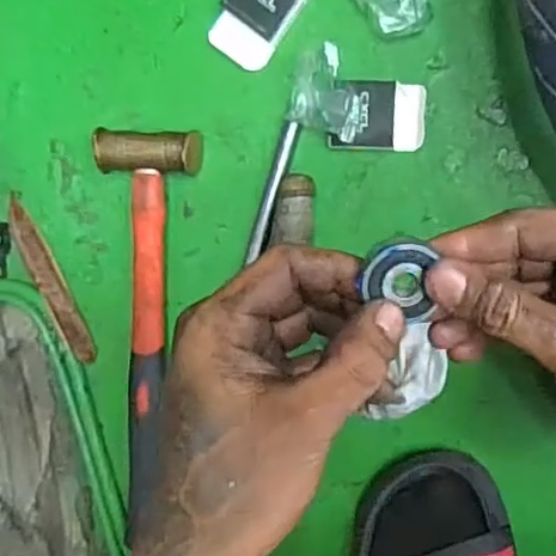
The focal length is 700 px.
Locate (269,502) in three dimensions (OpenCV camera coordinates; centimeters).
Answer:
(-0.1, 7.8, 24.7)

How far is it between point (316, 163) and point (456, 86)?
0.113 m

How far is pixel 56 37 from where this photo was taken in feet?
1.794

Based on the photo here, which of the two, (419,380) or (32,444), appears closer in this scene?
(419,380)

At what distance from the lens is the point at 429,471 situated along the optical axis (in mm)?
489

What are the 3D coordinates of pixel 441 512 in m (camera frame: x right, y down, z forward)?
(0.117, 0.165, 0.481)

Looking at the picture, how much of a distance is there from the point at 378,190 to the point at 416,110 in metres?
0.063

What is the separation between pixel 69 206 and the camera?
559 mm

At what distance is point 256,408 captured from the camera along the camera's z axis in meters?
0.248

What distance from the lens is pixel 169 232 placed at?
0.540 meters

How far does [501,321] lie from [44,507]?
41.5 centimetres

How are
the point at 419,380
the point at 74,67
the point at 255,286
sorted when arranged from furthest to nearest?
the point at 74,67, the point at 419,380, the point at 255,286

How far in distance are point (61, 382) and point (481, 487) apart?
1.076 ft

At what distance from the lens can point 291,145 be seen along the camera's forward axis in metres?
0.504

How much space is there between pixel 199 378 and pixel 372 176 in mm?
280

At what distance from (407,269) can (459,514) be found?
0.929 feet

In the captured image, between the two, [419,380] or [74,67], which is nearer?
[419,380]

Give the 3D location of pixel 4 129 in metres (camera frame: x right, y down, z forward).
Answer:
(-0.203, -0.113, 0.563)

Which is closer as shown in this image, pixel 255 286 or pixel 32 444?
pixel 255 286

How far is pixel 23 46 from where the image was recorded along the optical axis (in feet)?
1.815

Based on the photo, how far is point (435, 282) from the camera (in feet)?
0.846

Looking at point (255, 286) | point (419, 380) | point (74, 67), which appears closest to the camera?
point (255, 286)

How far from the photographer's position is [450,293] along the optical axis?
25.6cm
